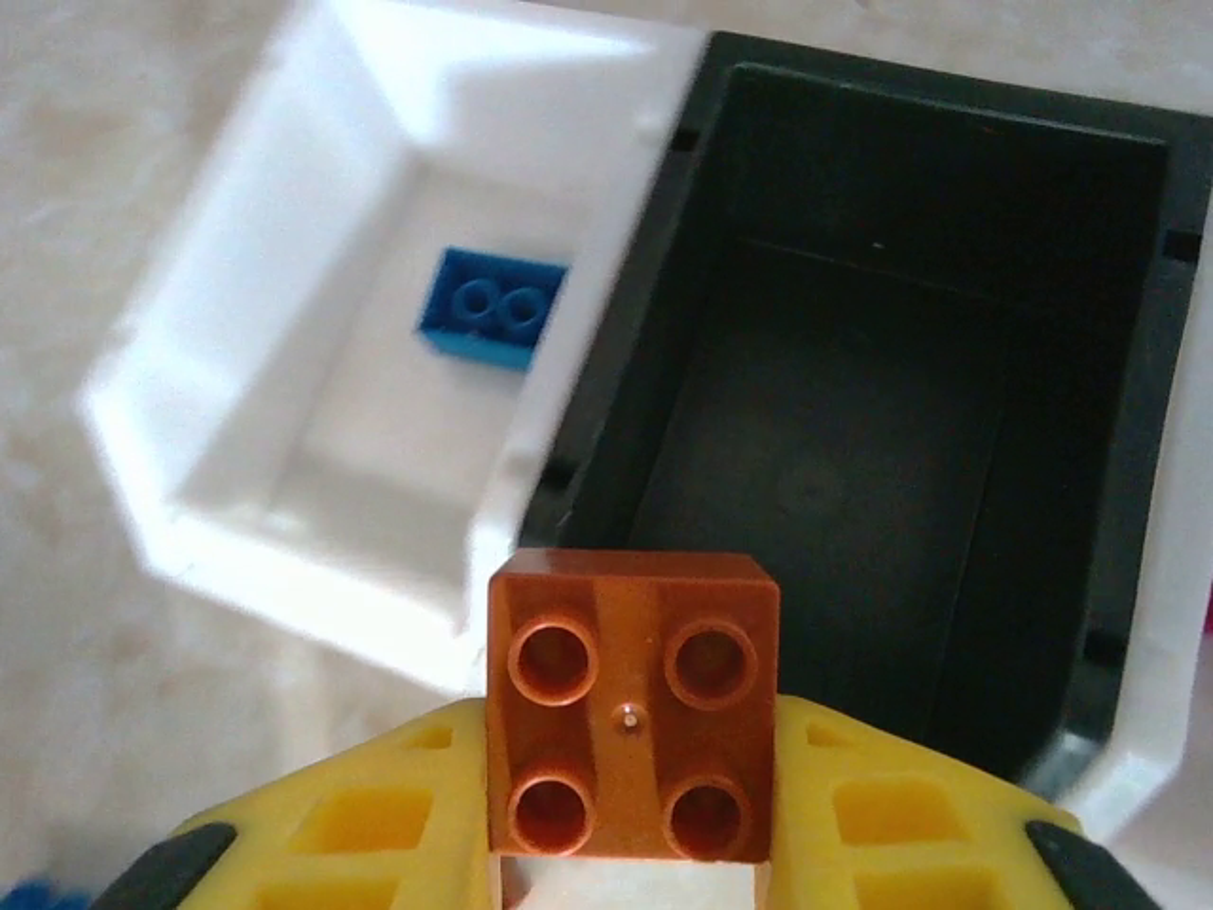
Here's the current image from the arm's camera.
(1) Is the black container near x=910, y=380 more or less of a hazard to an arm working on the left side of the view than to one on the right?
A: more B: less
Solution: B
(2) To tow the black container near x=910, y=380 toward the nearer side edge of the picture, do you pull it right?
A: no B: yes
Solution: B
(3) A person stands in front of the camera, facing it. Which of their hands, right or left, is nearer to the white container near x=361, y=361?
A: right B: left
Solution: A
